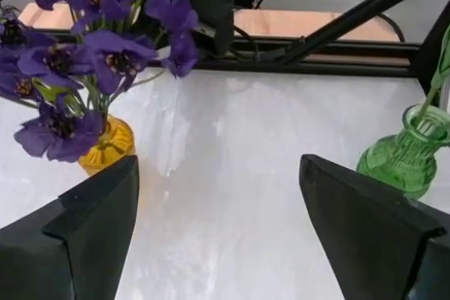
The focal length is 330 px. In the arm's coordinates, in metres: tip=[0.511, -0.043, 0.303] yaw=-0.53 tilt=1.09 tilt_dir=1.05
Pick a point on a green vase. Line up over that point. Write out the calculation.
Green vase: pixel (408, 152)
Where the gripper would land: below the image
Offset right in the image: about 0.214 m
Offset up in the image: about 0.144 m
Image right, in the arm's axes = (cos(yaw), sin(yaw)) = (cos(-0.53), sin(-0.53)) = (0.863, -0.506)
Image up, in the arm's axes = (-sin(yaw), cos(yaw)) = (0.506, 0.863)
Move = offset right * image right + offset up * image up = 0.214 * (0.863, -0.506) + 0.144 * (0.506, 0.863) = (0.258, 0.016) m
Goal = tip + move = (0.511, -0.043) + (0.258, 0.016) = (0.769, -0.027) m
Distance to move = sqrt(0.258^2 + 0.016^2) = 0.258 m
Lined up to begin with (within 0.02 m)? 0.258 >= 0.02, so no
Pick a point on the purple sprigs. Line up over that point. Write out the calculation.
Purple sprigs: pixel (39, 61)
Where the gripper would land: below the image
Offset right in the image: about -0.079 m
Offset up in the image: about 0.064 m
Image right, in the arm's axes = (cos(yaw), sin(yaw)) = (cos(-0.53), sin(-0.53)) = (0.863, -0.506)
Image up, in the arm's axes = (-sin(yaw), cos(yaw)) = (0.506, 0.863)
Move = offset right * image right + offset up * image up = -0.079 * (0.863, -0.506) + 0.064 * (0.506, 0.863) = (-0.036, 0.095) m
Goal = tip + move = (0.511, -0.043) + (-0.036, 0.095) = (0.475, 0.052) m
Distance to move = sqrt((-0.036)^2 + 0.095^2) = 0.102 m
Lined up to begin with (within 0.02 m)? 0.102 >= 0.02, so no
